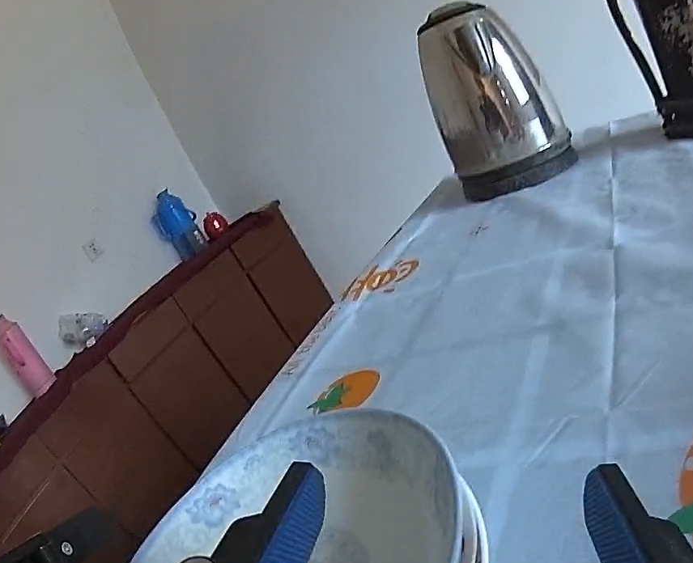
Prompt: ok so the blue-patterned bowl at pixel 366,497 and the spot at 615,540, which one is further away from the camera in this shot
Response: the blue-patterned bowl at pixel 366,497

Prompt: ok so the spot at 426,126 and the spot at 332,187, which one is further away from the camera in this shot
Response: the spot at 332,187

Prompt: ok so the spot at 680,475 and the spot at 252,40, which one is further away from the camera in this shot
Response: the spot at 252,40

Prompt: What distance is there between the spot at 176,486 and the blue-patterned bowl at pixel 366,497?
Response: approximately 1.86 m

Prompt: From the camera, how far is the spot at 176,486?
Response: approximately 1.78 m

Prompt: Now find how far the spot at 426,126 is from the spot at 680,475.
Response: approximately 1.99 m

